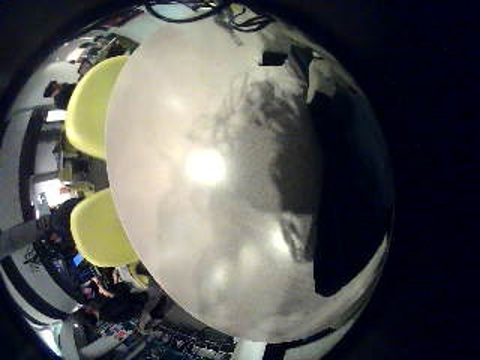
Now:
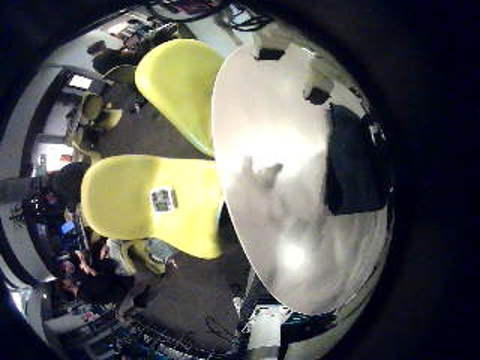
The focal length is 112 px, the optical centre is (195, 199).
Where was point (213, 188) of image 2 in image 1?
hidden
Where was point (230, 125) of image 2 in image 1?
[115, 175]
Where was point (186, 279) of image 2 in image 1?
hidden
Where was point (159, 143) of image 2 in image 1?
hidden
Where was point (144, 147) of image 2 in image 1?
hidden
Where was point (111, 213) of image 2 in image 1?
[102, 246]
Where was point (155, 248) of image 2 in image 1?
hidden
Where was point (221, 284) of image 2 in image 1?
hidden
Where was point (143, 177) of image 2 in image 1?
hidden
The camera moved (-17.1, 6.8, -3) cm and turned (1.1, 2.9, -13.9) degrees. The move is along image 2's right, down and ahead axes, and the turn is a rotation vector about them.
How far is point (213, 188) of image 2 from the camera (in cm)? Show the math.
Same point in image 1: hidden, so can't triangulate
Estimated depth ~ 52.0 cm
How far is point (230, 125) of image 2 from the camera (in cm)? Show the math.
Same point in image 1: (115, 175)
Lens distortion: too large to triangulate
Estimated depth ~ 16.6 cm
